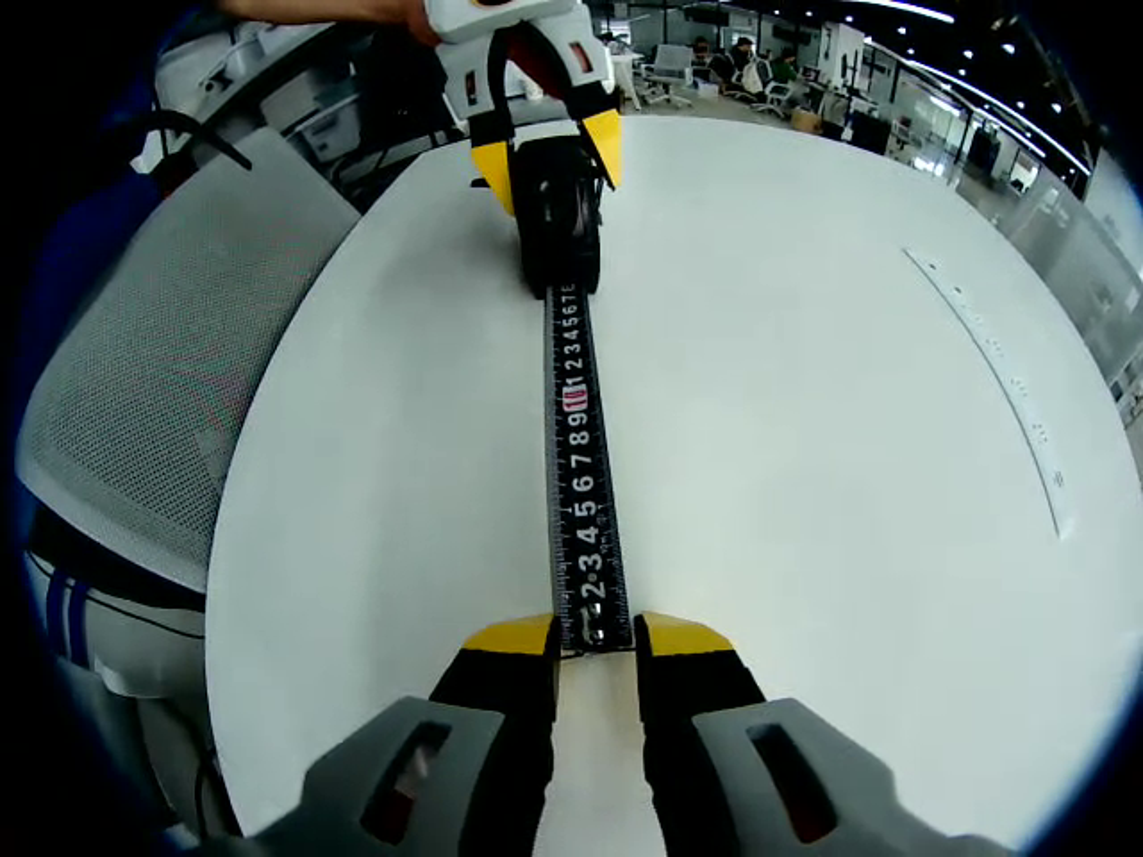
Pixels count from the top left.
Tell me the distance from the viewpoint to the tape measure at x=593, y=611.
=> 11.4 centimetres
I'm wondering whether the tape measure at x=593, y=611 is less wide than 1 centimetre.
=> no
